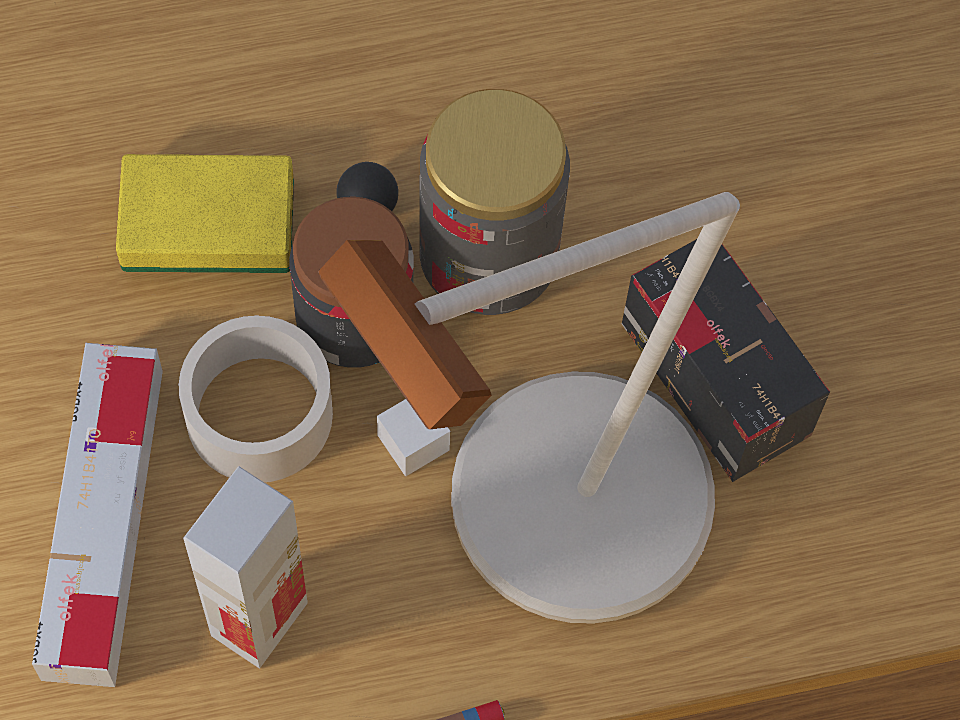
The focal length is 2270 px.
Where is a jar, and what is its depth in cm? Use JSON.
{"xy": [491, 191], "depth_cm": 132.2}
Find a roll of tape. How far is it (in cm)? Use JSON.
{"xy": [244, 347], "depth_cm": 141.3}
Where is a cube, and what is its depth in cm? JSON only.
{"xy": [410, 438], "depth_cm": 137.8}
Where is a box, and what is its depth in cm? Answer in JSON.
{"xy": [248, 566], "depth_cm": 119.7}
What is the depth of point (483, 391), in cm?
98.3
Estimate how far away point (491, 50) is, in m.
1.53
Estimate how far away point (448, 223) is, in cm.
134.5
